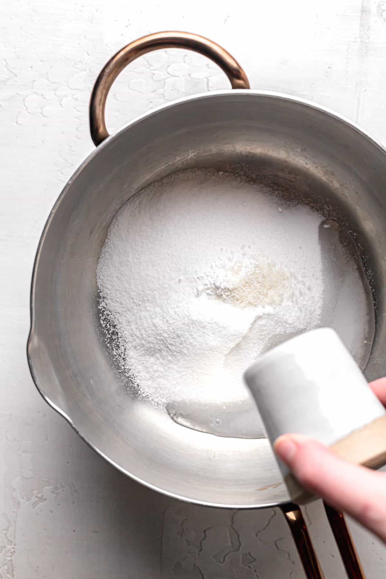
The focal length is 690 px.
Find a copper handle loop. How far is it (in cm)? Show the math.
Position in the image: (144, 49)
Edge pixels: (91, 95), (220, 47)
Apparent span = √((220 − 91)² + (95 − 47)²) = 138 px
Actual span ≈ 6.9 cm
Distance = focal length × actual span ÷ apparent span = 690 × 6.9 ÷ 138 = 34.5 cm
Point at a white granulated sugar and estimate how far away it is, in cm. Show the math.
Position in the image: (206, 282)
Edge pixels: (133, 380), (272, 196)
Apparent span = √((272 − 133)² + (380 − 196)²) = 231 px
Actual span ≈ 13.6 cm
Distance = focal length × actual span ÷ apparent span = 690 × 13.6 ÷ 231 = 40.6 cm
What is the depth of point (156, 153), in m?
0.409
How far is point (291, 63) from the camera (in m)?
0.410
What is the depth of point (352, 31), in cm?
41.0
